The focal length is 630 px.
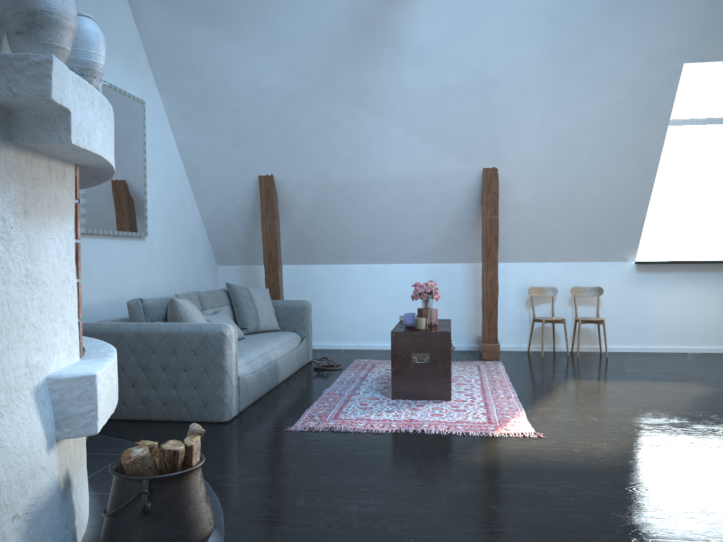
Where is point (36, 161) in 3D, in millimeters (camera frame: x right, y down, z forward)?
(-1027, -345, 1979)

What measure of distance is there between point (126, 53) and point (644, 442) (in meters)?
4.81

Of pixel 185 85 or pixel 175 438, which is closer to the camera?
pixel 175 438

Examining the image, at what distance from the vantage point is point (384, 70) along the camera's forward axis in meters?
5.43

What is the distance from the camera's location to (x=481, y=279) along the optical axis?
6.19 m

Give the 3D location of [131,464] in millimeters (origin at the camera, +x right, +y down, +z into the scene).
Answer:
(-771, 650, 2100)

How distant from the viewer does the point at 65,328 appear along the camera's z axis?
2.16 m

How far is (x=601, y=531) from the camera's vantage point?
2.31m

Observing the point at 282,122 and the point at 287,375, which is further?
the point at 282,122

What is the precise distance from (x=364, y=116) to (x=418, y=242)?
1567mm

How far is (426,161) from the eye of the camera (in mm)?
5998

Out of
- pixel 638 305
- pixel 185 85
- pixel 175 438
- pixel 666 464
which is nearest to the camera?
pixel 666 464

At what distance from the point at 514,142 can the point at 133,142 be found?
3.37 m

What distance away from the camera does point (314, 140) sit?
597 centimetres

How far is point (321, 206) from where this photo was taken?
6.49 metres

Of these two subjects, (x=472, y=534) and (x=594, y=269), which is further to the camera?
(x=594, y=269)

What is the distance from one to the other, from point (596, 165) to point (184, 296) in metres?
3.88

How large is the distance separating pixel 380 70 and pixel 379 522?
4067 mm

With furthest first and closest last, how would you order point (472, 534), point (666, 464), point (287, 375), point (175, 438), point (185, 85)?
point (185, 85) > point (287, 375) > point (175, 438) > point (666, 464) > point (472, 534)

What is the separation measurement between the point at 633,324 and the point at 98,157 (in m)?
5.89

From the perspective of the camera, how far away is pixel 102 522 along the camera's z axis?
8.04 ft

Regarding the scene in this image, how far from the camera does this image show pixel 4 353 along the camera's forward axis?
1777 mm

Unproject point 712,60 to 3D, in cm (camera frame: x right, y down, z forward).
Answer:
(286, -171, 509)
